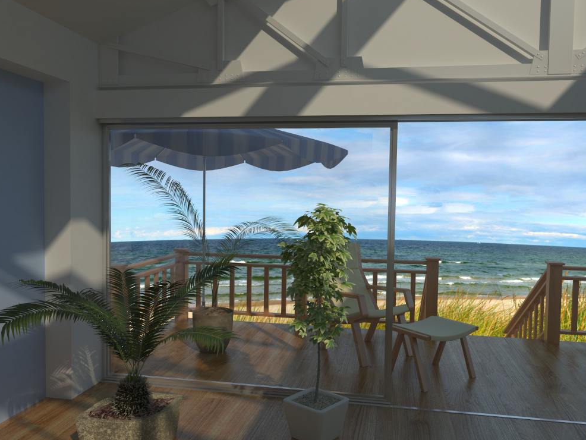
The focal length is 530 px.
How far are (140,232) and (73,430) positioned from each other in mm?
1431

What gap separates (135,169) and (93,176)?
1.00ft

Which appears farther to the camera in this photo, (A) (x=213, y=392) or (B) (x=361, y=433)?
(A) (x=213, y=392)

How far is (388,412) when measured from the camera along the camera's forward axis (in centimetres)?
356

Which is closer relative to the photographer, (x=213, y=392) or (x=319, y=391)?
(x=319, y=391)

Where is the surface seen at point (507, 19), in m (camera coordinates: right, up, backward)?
(1.40, 1.30, -3.43)

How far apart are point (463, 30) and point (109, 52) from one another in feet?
8.28

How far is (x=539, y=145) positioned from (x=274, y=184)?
7307mm

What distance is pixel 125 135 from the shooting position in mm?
3997

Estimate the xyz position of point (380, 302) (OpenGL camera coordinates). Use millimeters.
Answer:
(610, -576, -3685)

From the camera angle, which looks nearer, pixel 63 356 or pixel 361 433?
pixel 361 433

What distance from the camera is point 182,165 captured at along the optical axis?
3.92m

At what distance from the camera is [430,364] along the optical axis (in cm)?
458

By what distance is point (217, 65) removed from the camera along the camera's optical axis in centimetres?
376

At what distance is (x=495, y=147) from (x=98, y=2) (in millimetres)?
7982

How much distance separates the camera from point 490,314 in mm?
9790

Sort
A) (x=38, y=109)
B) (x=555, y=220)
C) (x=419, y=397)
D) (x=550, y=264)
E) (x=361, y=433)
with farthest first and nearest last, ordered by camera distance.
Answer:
1. (x=555, y=220)
2. (x=550, y=264)
3. (x=419, y=397)
4. (x=38, y=109)
5. (x=361, y=433)

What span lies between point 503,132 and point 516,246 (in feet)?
6.85

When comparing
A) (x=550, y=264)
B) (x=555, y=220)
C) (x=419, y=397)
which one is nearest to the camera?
(x=419, y=397)

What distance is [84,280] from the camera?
383 cm

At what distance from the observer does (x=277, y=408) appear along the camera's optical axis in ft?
11.8

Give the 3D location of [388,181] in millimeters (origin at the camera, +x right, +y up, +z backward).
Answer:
(659, 265, -3638)

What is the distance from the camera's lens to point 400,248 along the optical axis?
395 inches
